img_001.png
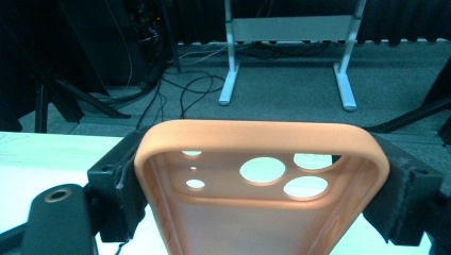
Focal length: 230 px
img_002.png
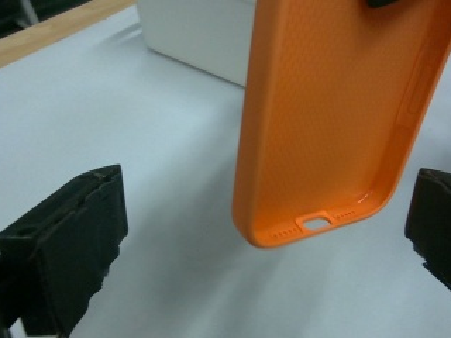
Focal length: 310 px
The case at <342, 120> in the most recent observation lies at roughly 0.11 m from the camera.
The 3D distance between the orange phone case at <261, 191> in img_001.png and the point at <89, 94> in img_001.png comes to 1.57 m.
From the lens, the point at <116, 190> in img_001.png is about 0.07 m away.
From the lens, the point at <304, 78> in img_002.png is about 0.09 m away.
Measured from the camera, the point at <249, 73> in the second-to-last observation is 1.70 m away.
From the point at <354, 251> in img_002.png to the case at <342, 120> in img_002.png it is 0.14 m.
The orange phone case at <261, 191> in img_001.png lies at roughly 0.09 m from the camera.
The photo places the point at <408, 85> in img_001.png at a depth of 1.46 m.
